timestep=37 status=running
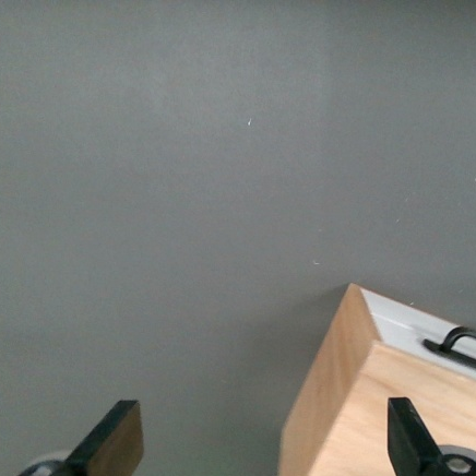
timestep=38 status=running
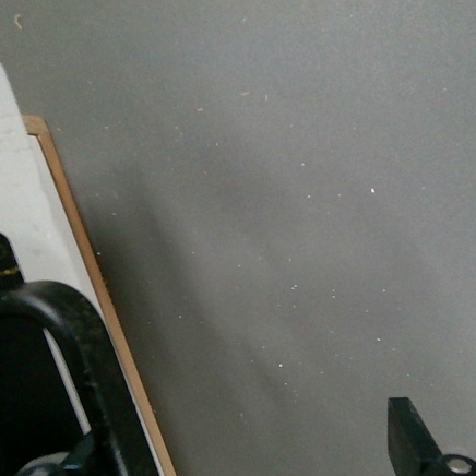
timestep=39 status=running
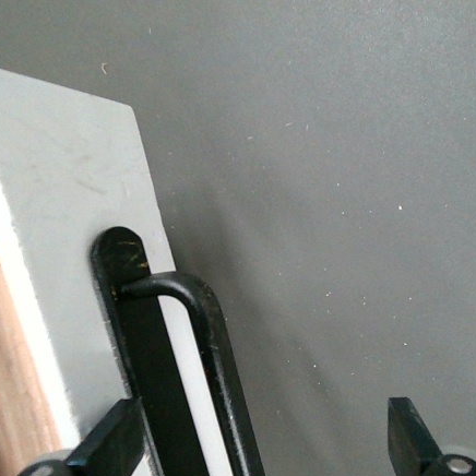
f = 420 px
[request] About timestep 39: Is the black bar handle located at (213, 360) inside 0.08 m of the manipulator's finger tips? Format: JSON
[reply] {"estimate": true}
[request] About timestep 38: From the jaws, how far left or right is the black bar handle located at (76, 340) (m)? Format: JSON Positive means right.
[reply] {"right_m": -0.047}
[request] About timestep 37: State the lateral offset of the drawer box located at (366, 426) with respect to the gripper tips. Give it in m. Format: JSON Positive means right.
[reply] {"right_m": 0.081}
